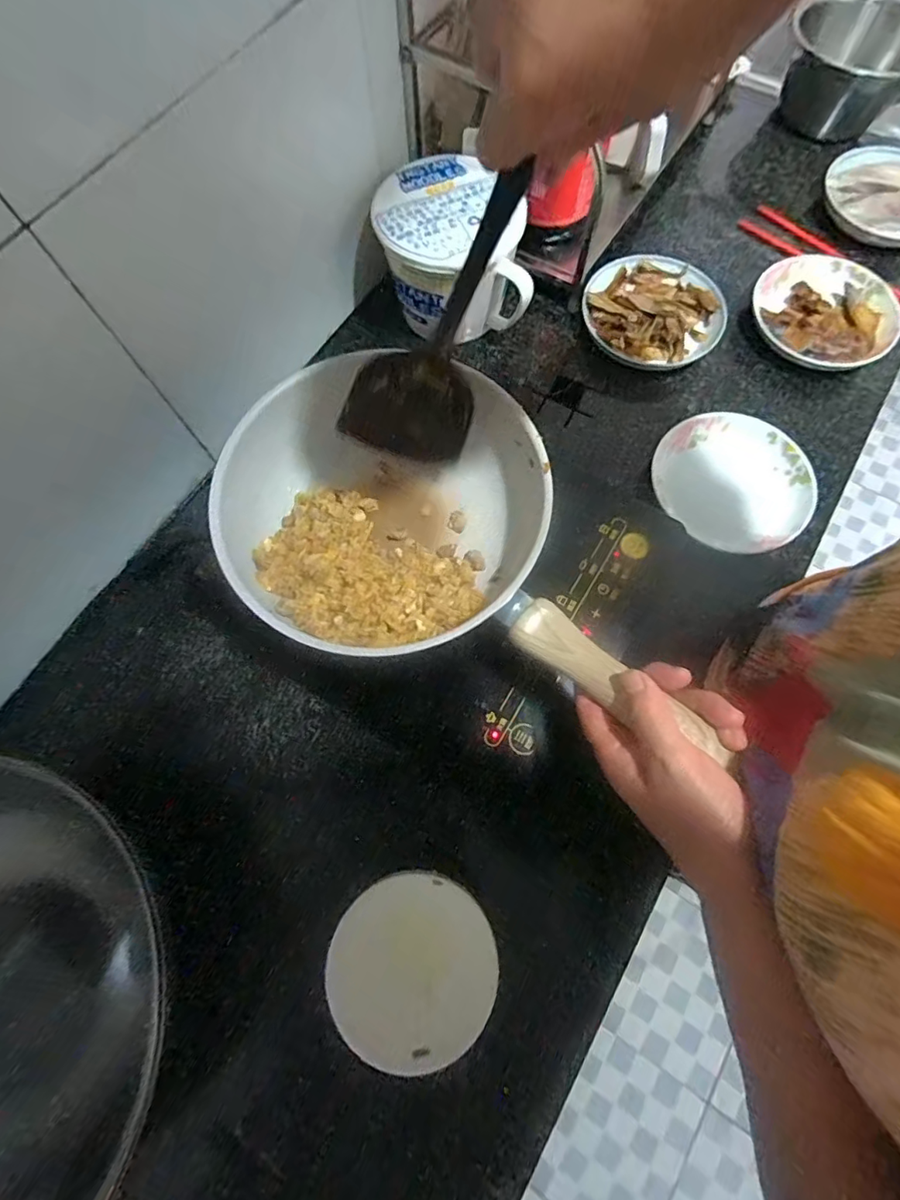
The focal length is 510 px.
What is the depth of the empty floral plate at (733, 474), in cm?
51.1
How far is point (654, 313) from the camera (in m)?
0.548
